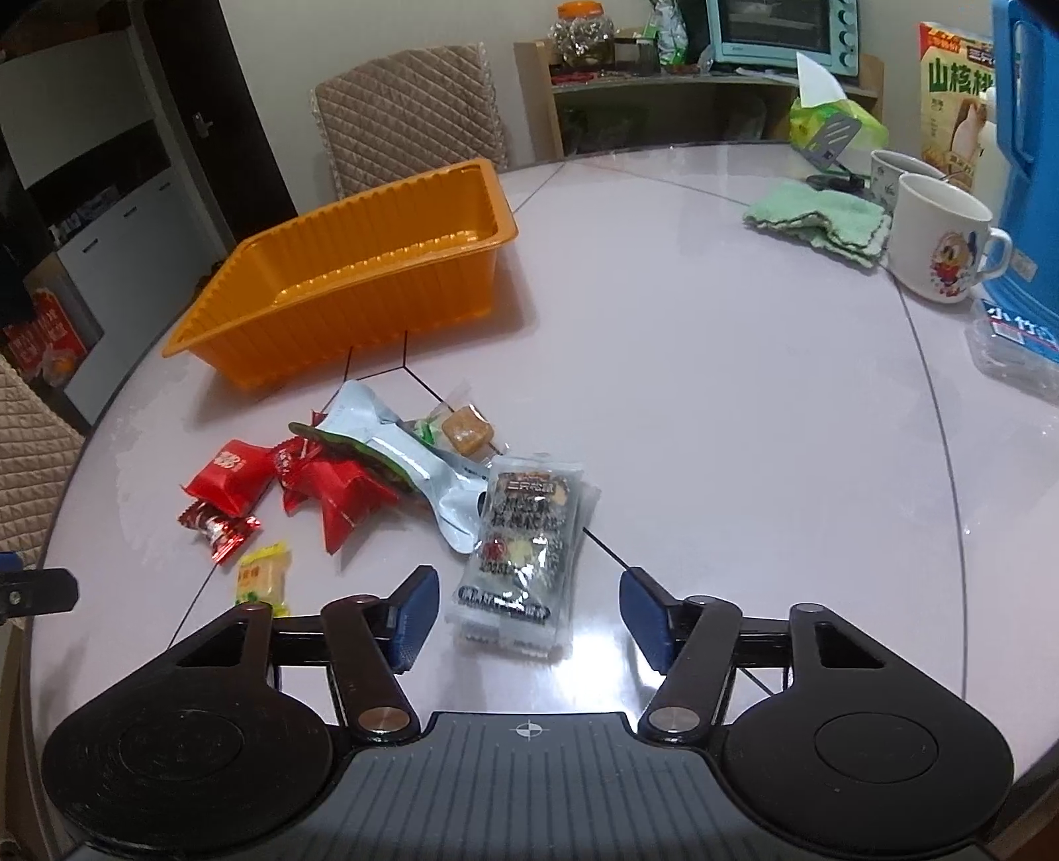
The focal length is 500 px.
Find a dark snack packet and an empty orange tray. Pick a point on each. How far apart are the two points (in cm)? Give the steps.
Dark snack packet: pixel (523, 530), depth ≈ 19.8 cm
Empty orange tray: pixel (371, 312), depth ≈ 32.1 cm
Offset in the image plane ≈ 16.9 cm
Depth offset = 32.1 - 19.8 = 12.3 cm
Total distance = sqrt(offset in the image plane^2 + depth offset^2) = sqrt(16.9^2 + 12.3^2) = 20.9 cm
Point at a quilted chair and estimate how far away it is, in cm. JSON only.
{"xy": [411, 113], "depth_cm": 94.5}
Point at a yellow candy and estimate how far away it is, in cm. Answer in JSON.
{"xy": [265, 577], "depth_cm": 21.9}
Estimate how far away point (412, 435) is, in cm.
24.0
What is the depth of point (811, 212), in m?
0.328
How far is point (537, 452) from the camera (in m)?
0.251
